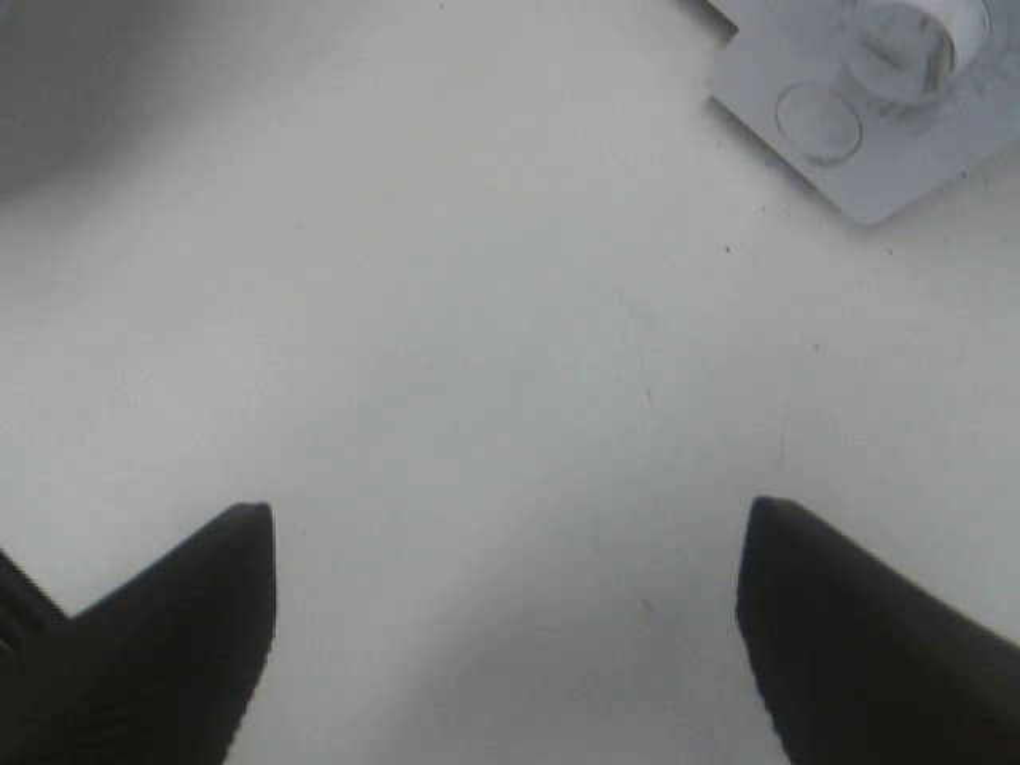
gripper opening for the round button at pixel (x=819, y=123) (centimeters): 4
